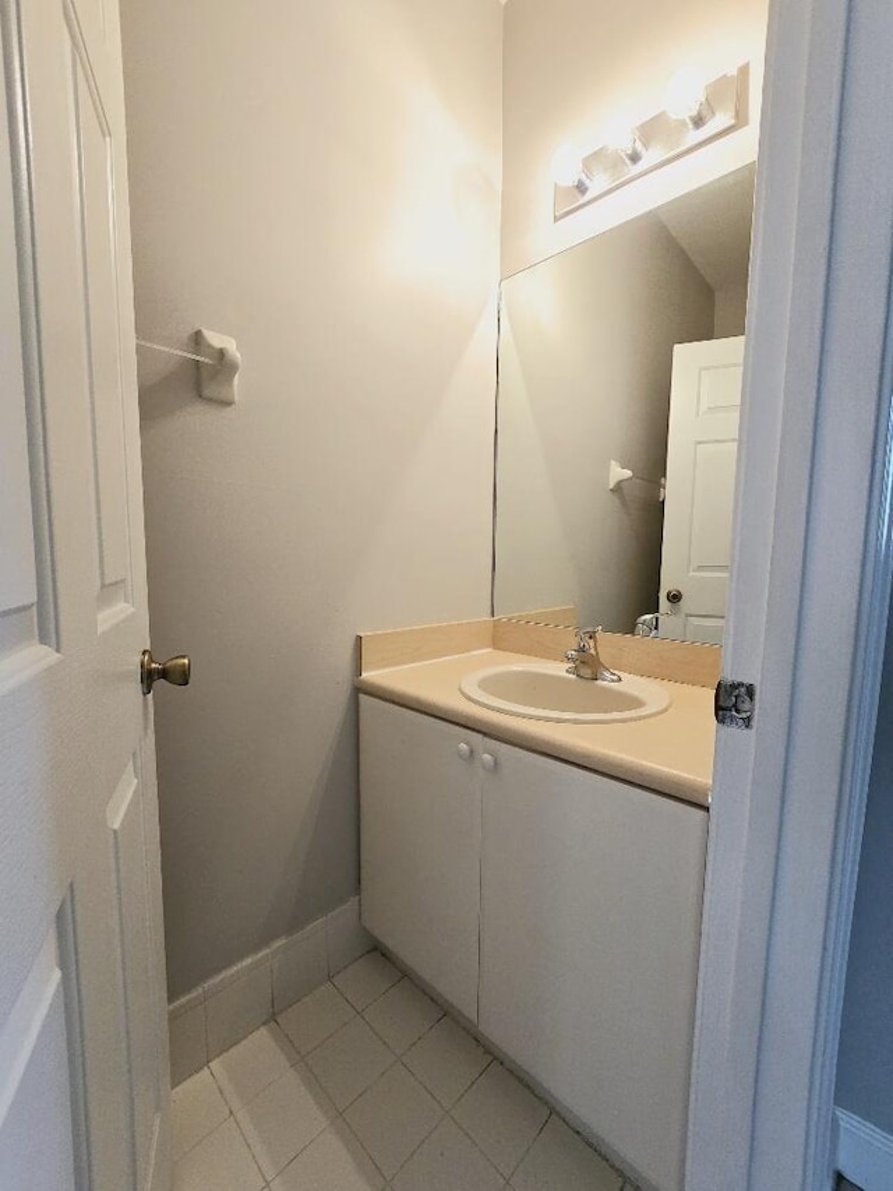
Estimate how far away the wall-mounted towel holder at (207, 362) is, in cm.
97.0
